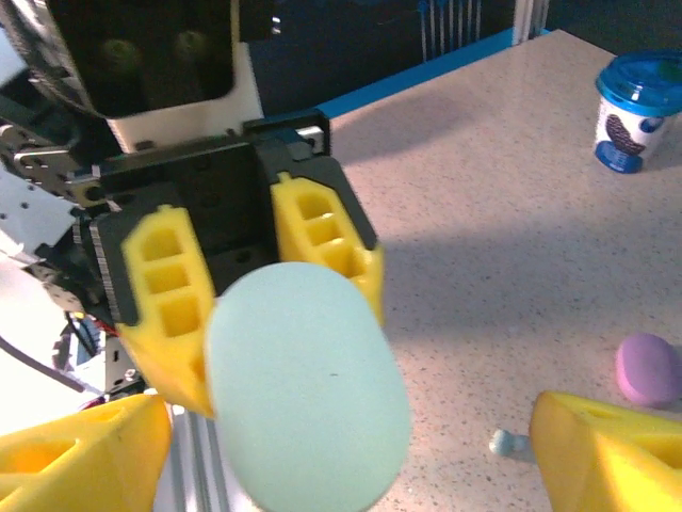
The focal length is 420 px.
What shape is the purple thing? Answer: It is a rounded oval, like a smooth pebble.
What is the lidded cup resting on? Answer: The lidded cup is on the speckled countertop.
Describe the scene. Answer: A robot arm with yellow gripper fingers is at a pale speckled countertop, with a smooth, pale green rounded object at its fingertips. A small cup and a purple oval object sit on the counter, and more yellow fingers show at the bottom corners of the view.
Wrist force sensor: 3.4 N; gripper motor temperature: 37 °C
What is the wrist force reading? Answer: 3.4 N
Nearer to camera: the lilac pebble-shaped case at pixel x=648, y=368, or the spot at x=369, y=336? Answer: spot at x=369, y=336
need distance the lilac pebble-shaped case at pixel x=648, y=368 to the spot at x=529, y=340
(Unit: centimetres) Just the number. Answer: 9.3
